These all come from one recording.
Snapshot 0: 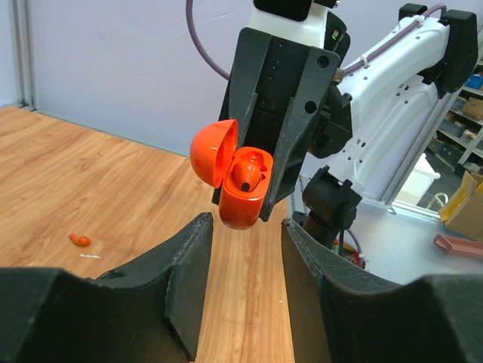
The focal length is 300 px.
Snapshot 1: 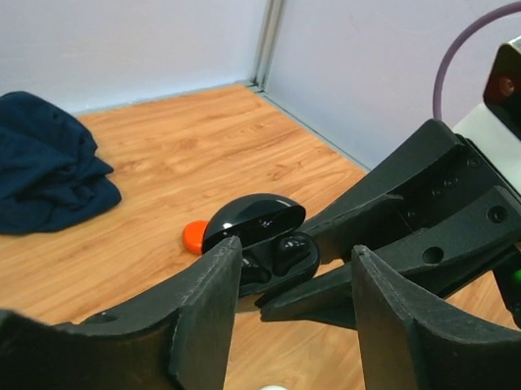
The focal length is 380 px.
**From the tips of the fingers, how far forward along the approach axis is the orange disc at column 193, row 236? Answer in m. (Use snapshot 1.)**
The approach depth from the fingertips to the orange disc at column 193, row 236 is about 0.190 meters.

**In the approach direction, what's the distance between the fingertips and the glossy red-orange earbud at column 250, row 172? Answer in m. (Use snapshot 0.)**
Projected onto the approach axis, the distance from the fingertips to the glossy red-orange earbud at column 250, row 172 comes to 0.006 meters.

